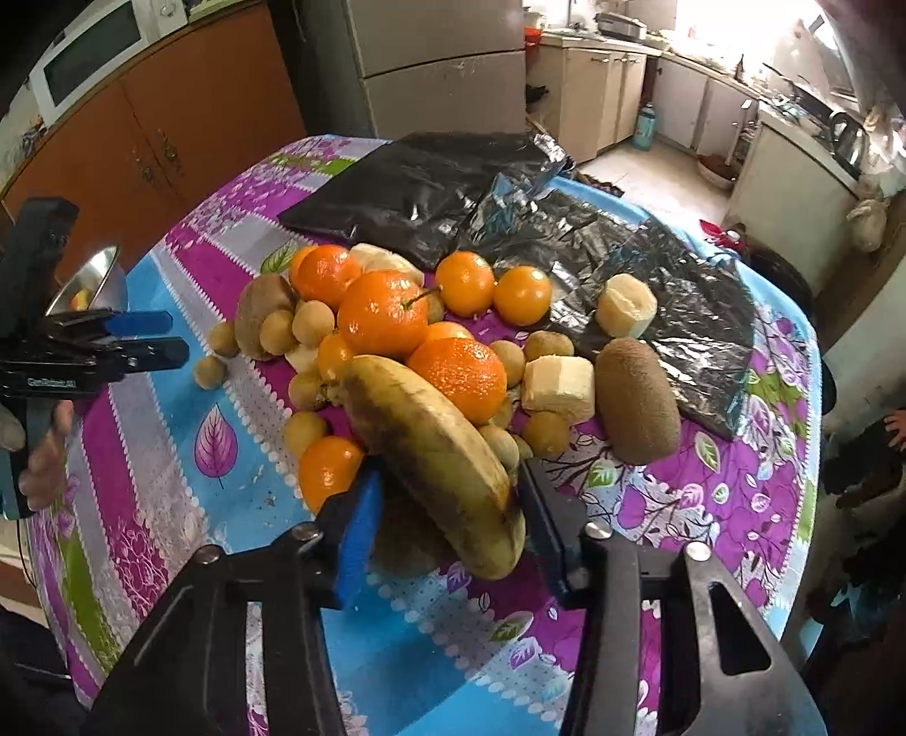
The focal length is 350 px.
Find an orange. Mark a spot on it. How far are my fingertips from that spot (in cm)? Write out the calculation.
Where the fingertips would meet: pixel (455, 473), depth ~ 12.9 cm
Orange: pixel (467, 371), depth ~ 13.2 cm
Ahead = object depth - fingertip depth = 13.2 - 12.9 = 0.3 cm
Right of the fingertips ~ 0.5 cm
Down from the fingertips ~ -3.9 cm
Straight-line distance = sqrt(ahead**2 + right**2 + down**2) = sqrt(0.3**2 + 0.5**2 + (-3.9)**2) = 3.9 cm
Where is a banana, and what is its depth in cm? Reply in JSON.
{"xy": [445, 463], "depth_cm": 10.4}
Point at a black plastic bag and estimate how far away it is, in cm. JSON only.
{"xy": [407, 197], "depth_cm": 28.4}
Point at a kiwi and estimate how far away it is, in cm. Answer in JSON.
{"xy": [633, 394], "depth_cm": 14.4}
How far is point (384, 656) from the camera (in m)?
0.124
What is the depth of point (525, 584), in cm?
13.6
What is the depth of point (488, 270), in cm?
20.1
